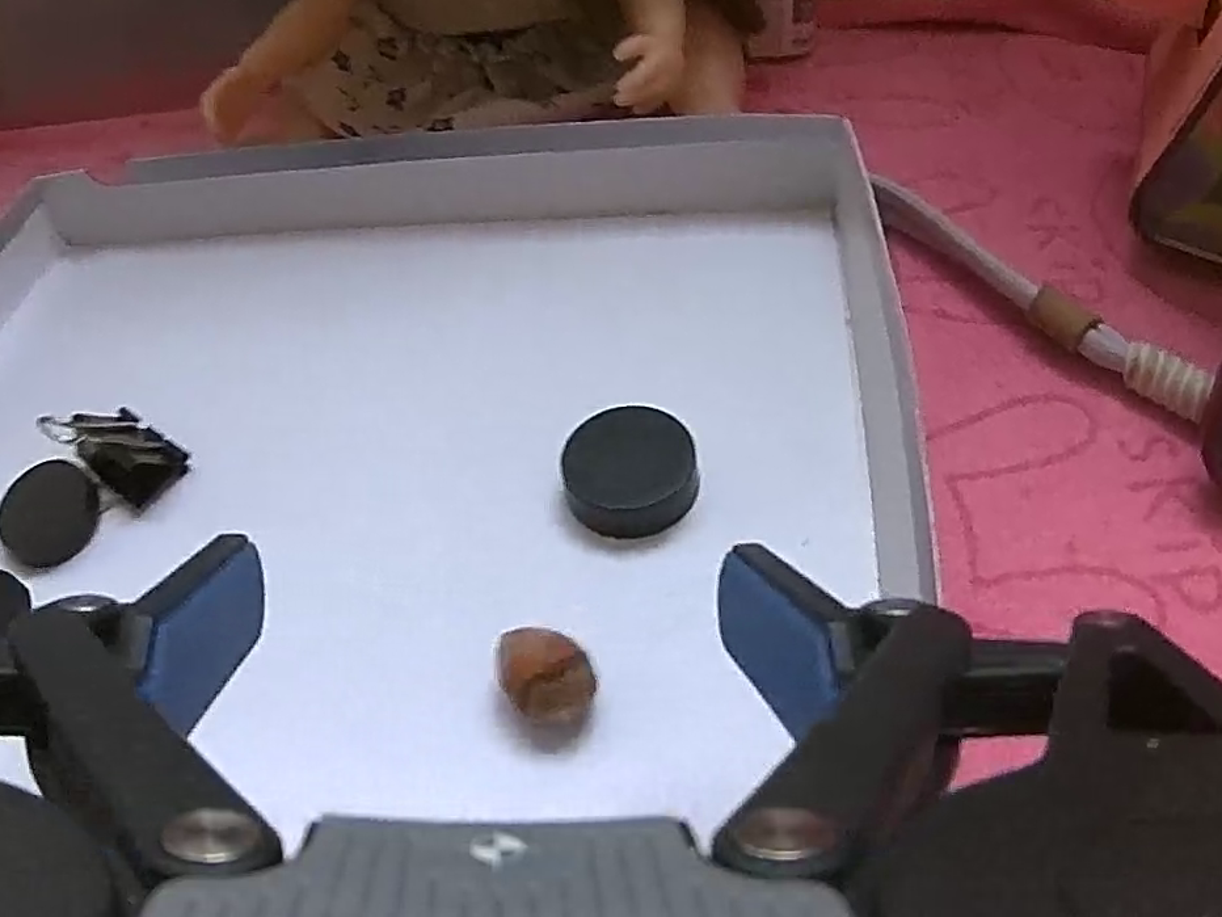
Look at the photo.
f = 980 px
(1) Perspective aside, which is larger in reality, the black round puck seen at 631,480 or the brown nut seen at 544,671? Answer in JSON.
Solution: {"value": "black round puck"}
(2) In the camera's frame, what displacement brings the black round puck seen at 631,480 to where the brown nut seen at 544,671 is? Give left/right, up/down and forward/back. Answer in millimetres. Positive means left and down and forward. Answer in JSON.
Solution: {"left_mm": 22, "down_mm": 34, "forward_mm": -38}
